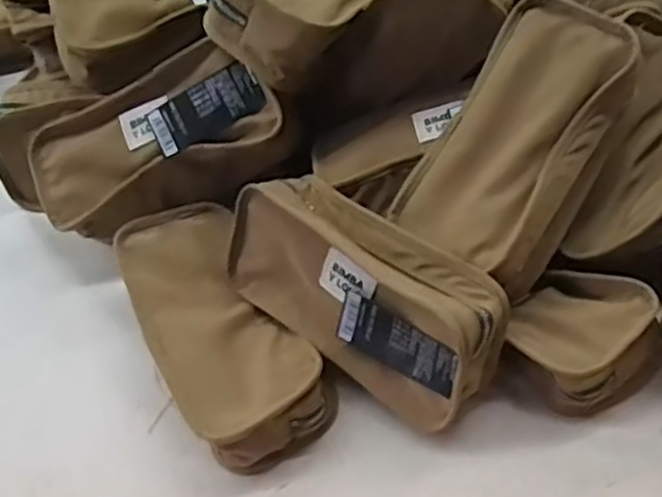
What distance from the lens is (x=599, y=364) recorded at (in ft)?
1.331

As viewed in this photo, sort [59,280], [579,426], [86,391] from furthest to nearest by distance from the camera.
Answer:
[59,280] → [86,391] → [579,426]

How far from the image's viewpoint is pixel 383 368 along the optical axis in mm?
441

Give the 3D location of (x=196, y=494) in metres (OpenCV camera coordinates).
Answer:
(-0.080, 0.148, 0.439)

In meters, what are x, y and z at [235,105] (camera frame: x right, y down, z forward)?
(-0.065, -0.097, 0.497)

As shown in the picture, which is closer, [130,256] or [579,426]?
[579,426]

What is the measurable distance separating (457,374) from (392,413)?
2.53 inches

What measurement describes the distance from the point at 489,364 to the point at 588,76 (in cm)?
18.8

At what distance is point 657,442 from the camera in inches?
16.42

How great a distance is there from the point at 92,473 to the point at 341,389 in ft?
0.534

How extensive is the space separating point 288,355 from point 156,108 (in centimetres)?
20.1

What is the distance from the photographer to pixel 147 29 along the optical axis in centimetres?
56.5

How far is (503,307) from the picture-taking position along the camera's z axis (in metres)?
0.414

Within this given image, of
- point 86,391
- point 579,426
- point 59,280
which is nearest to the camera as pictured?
point 579,426

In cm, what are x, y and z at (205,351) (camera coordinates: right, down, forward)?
(-7.8, 6.4, 45.7)

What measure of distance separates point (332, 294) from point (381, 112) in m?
0.169

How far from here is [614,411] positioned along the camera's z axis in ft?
1.433

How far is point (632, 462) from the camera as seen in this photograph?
0.411m

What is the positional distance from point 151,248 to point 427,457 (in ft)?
0.759

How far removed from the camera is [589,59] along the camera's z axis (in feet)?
1.459

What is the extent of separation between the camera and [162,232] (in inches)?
20.24

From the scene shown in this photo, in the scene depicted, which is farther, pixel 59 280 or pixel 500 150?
pixel 59 280

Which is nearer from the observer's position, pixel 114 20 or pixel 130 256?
pixel 130 256
